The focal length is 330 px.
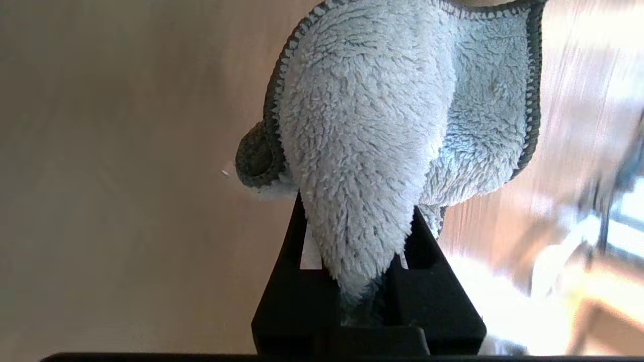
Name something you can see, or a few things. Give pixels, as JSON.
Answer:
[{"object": "fluffy pale grey-white cloth", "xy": [392, 126]}]

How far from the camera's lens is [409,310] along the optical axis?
72 millimetres

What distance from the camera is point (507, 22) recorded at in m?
0.116

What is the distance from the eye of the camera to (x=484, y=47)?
0.379 feet
